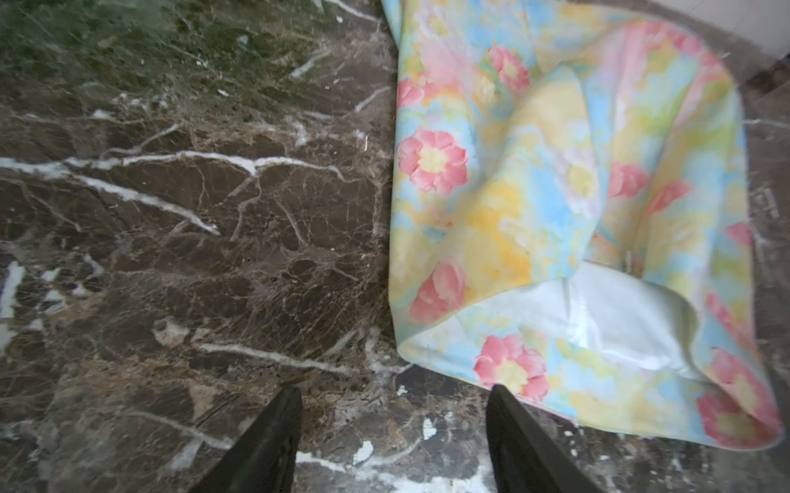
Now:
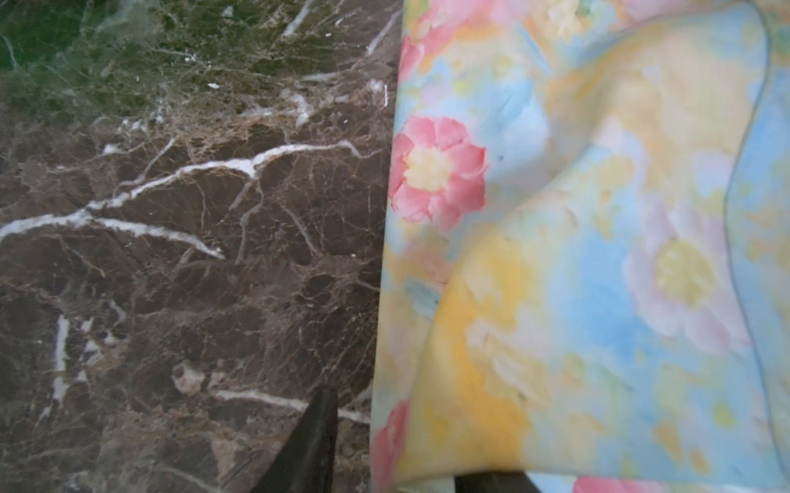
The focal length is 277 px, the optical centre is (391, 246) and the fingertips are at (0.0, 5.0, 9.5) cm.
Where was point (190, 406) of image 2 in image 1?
[170, 356]
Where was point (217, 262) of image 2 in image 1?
[212, 236]
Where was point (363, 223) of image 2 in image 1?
[342, 227]
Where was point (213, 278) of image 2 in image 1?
[207, 249]
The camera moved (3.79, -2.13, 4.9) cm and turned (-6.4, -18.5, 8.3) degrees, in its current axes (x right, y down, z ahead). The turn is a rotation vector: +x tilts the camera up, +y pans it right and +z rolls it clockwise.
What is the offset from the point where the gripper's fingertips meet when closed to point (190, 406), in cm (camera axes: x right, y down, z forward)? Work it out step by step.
Match in image 1: (170, 356)
Lens distortion: small
Without the rotation = (170, 356) rotated by (6.4, 18.5, -8.3) degrees = (306, 326)
Parallax in x = 306 - 190 = 116 px
Pixels from centre = 306 - 391 = -85 px
Depth = (focal length × move right - pixels from centre × move ahead) / parallax = (277 × 3.79 - (-85) × 4.9) / 116 = (1049.83 - (-416.5)) / 116 = 1466.33 / 116 = 12.6 cm
Right of the camera ≈ -9.1 cm
Down from the camera ≈ 6.8 cm
Offset = (right, down, depth) - fingertips = (-9.1, 6.8, 12.6) - (0.0, 5.0, 9.5) = (-9.1, 1.8, 3.1) cm
If I closed now, would that point be between the fingertips? no
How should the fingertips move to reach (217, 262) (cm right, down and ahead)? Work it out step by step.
Match in image 1: (212, 236)
Lens distortion: small
Without the rotation = (212, 236) rotated by (6.4, 18.5, -8.3) degrees = (318, 225)
Parallax in x = 318 - 217 = 101 px
Pixels from centre = 318 - 391 = -73 px
Depth = (focal length × move right - pixels from centre × move ahead) / parallax = (277 × 3.79 - (-73) × 4.9) / 101 = (1049.83 - (-357.7)) / 101 = 1407.53 / 101 = 13.9 cm
Right of the camera = (x - centre x) × depth / focal length = (217 - 391) × 13.9 / 277 = -8.7 cm
Down from the camera = (y - centre y) × depth / focal length = (262 - 246) × 13.9 / 277 = 0.8 cm
Offset = (right, down, depth) - fingertips = (-8.7, 0.8, 13.9) - (0.0, 5.0, 9.5) = (-8.7, -4.2, 4.4) cm
If I closed now, would that point be between the fingertips? no
